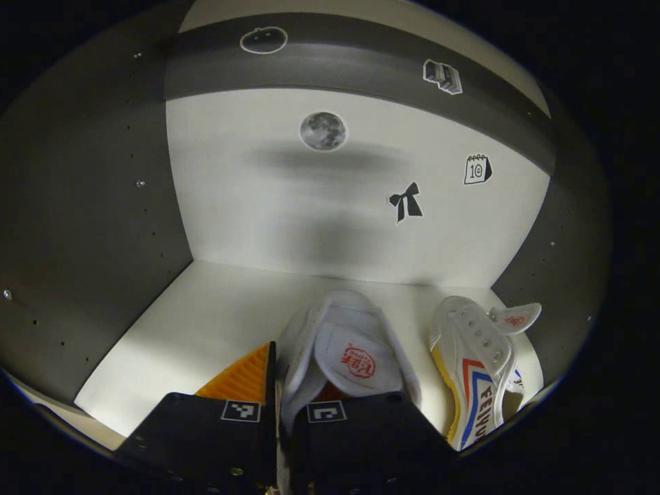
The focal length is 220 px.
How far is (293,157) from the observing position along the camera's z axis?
17.7cm

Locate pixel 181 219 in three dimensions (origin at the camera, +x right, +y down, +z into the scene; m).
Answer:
(-0.175, -0.039, 0.216)

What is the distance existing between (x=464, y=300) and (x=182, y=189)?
321 millimetres

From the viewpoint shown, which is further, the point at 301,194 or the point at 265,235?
the point at 265,235

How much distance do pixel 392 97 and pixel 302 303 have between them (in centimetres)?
24.3

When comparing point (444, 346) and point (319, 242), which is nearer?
point (444, 346)

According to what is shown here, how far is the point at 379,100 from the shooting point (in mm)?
139

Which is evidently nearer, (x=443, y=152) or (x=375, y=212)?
(x=443, y=152)

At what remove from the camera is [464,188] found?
19.2 cm

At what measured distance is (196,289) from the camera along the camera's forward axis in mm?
210

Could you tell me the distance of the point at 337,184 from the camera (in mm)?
196

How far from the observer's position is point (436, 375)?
15.2 centimetres

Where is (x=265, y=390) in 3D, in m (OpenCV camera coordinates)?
(-0.026, 0.075, 0.078)

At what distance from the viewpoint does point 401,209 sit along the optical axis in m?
0.21

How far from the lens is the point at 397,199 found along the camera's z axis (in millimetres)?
205

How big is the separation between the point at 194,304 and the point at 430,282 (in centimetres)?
30.0

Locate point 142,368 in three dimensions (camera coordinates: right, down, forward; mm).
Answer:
(-140, 111, 98)

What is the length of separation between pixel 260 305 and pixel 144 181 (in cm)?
18.2

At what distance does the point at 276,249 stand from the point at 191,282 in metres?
0.11

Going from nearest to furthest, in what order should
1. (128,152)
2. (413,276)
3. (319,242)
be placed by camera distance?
(128,152) → (319,242) → (413,276)

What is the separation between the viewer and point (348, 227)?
0.23m

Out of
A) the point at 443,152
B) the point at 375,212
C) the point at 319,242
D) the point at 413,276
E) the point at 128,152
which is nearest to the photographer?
the point at 128,152

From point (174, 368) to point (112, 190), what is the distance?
167 mm
